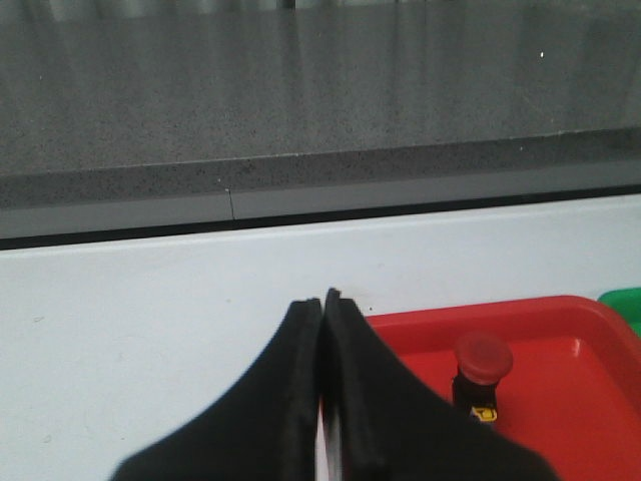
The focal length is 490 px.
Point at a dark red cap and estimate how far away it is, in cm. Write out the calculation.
Location: (484, 356)
Edge pixels: (457, 358), (512, 358)
Size in pixels = 512 - 457 = 55 px
True size ≈ 3.6 cm
Depth = focal length · true size / size in pixels = 490 · 3.6 / 55 = 32.1 cm
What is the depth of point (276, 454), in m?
0.061
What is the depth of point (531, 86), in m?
0.657
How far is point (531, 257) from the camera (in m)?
0.534
